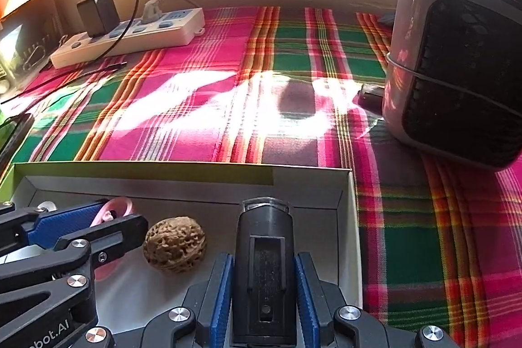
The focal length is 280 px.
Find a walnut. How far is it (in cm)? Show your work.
Position in the image: (175, 243)
Edges: (174, 217), (174, 272)
Size in pixels = 272 − 217 = 55 px
Actual size ≈ 2.6 cm
Depth = focal length × actual size ÷ size in pixels = 280 × 2.6 ÷ 55 = 13.2 cm
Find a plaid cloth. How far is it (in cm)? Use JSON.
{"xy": [489, 258], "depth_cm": 12.7}
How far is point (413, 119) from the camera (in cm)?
15.1
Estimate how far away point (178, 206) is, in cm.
16.1
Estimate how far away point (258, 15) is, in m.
0.339
